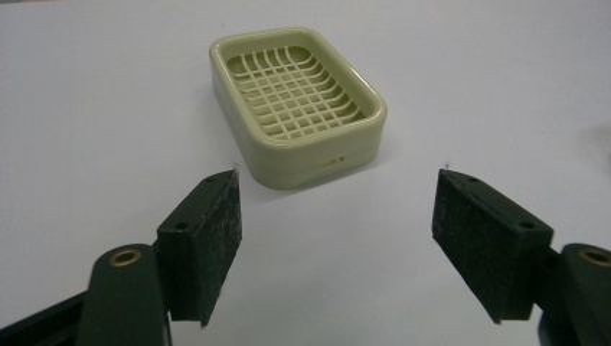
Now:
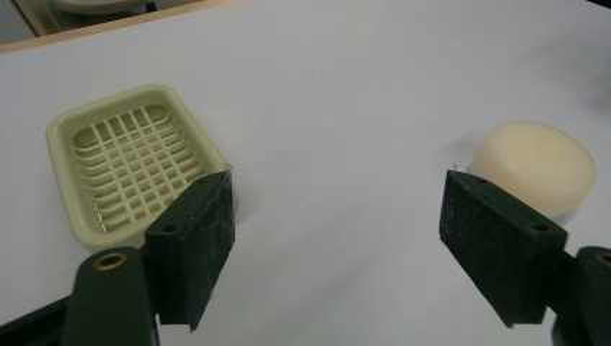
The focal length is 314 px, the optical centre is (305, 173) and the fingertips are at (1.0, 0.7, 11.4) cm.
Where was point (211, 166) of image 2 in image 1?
[365, 104]
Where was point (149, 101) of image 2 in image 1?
[292, 42]
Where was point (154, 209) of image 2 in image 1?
[309, 133]
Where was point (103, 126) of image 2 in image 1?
[250, 57]
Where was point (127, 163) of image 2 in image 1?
[277, 92]
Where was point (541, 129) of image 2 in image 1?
out of view
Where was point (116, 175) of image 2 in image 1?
[268, 100]
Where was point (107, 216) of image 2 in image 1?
[266, 132]
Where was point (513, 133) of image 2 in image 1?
out of view
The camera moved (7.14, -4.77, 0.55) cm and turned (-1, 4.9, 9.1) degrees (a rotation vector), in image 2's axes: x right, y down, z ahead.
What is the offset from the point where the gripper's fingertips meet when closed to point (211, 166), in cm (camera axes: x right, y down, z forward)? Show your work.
Match in image 1: (365, 104)
Lens distortion: small
Corrected for the turn = (365, 104) rotated by (1, -4.9, -9.1) degrees = (326, 93)
Parallax in x = 326 - 211 = 115 px
Pixels from centre = 326 - 305 = 21 px
Depth = (focal length · move right - pixels from centre · move ahead) / parallax = (314 · 7.14 - 21 · 0.55) / 115 = (2241.96 - 11.55) / 115 = 2230.41 / 115 = 19.4 cm
Right of the camera = (x - centre x) · depth / focal length = (211 - 305) · 19.4 / 314 = -5.8 cm
Down from the camera = (y - centre y) · depth / focal length = (166 - 173) · 19.4 / 314 = -0.4 cm
Offset = (right, down, depth) - fingertips = (-5.8, -0.4, 19.4) - (1.0, 0.7, 11.4) = (-6.8, -1.1, 8.0) cm
Between the fingers? no
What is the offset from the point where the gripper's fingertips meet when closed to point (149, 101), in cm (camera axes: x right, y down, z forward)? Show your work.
Match in image 1: (292, 42)
Lens distortion: small
Corrected for the turn = (292, 42) rotated by (1, -4.9, -9.1) degrees = (243, 40)
Parallax in x = 243 - 149 = 94 px
Pixels from centre = 243 - 305 = -62 px
Depth = (focal length · move right - pixels from centre · move ahead) / parallax = (314 · 7.14 - (-62) · 0.55) / 94 = (2241.96 - (-34.1)) / 94 = 2276.06 / 94 = 24.2 cm
Right of the camera = (x - centre x) · depth / focal length = (149 - 305) · 24.2 / 314 = -12.0 cm
Down from the camera = (y - centre y) · depth / focal length = (101 - 173) · 24.2 / 314 = -5.5 cm
Offset = (right, down, depth) - fingertips = (-12.0, -5.5, 24.2) - (1.0, 0.7, 11.4) = (-13.0, -6.2, 12.8) cm
Between the fingers? no
